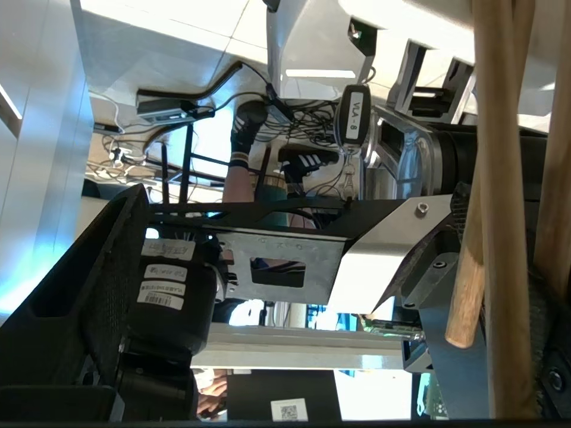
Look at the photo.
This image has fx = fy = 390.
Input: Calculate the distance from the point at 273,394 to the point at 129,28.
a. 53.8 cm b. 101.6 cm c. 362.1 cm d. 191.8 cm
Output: b
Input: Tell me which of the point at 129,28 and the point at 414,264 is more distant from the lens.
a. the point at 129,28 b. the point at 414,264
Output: a
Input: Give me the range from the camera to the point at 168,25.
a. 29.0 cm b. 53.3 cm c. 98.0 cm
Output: c
